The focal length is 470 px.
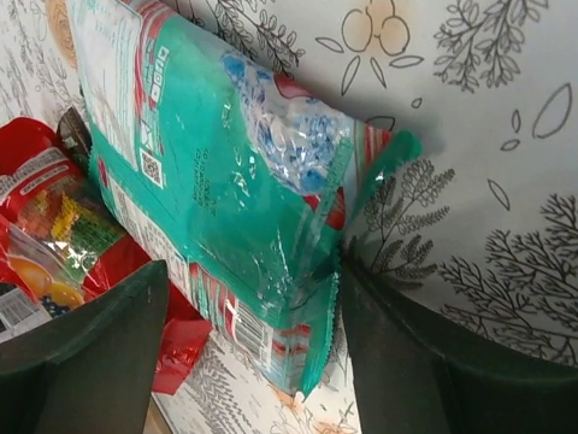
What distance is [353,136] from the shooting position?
0.345 feet

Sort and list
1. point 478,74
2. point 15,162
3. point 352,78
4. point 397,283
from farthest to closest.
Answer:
point 15,162 > point 397,283 > point 352,78 > point 478,74

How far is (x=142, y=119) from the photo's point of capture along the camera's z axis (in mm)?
151

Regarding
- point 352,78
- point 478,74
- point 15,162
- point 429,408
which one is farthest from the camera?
point 15,162

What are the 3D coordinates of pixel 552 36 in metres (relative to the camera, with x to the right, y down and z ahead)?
(0.045, -0.031, 0.083)

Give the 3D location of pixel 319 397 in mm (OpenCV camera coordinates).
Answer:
(13, 80, 212)

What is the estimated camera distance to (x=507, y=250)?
4.30 inches

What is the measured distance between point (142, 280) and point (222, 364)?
0.18 meters

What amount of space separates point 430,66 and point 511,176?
0.03 metres

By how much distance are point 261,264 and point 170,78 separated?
6.0cm

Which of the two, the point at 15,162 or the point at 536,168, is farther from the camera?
the point at 15,162

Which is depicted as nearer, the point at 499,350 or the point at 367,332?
the point at 499,350

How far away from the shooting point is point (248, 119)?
117mm

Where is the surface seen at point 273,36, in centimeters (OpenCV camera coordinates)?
(-0.4, -4.9, 12.9)

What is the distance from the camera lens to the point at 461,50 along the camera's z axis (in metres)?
0.10

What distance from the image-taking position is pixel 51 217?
9.49 inches

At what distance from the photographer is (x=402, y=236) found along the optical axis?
13.0 centimetres

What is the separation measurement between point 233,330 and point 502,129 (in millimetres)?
121

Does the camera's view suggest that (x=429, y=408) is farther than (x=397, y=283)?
No

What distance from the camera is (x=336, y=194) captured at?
0.11 m

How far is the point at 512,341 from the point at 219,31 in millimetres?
119

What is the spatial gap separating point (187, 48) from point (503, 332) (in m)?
0.11

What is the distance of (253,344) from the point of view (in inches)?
6.78
